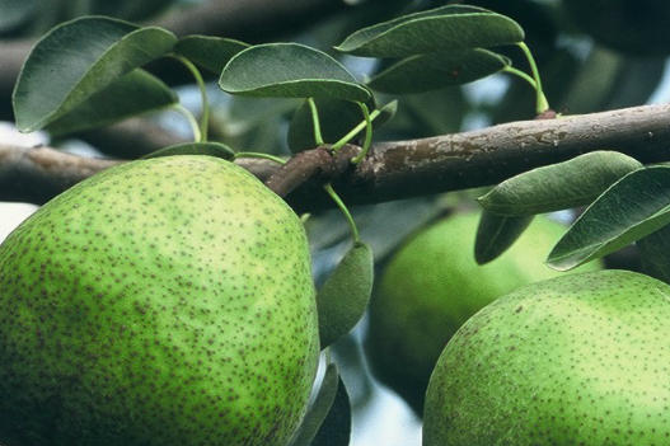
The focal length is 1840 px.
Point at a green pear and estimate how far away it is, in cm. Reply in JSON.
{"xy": [605, 439], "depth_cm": 37.4}
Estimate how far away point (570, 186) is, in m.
0.392
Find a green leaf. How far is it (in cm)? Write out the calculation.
Pixel: (434, 33)
Edges: (336, 47), (518, 24)
Apparent span = sqrt((518 - 336)**2 + (47 - 24)**2) = 183 px
True span ~ 4.1 cm
Depth = focal length * true span / apparent span = 1840 * 4.1 / 183 = 41.2 cm
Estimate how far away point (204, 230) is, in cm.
37.7
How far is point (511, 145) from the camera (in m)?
0.407
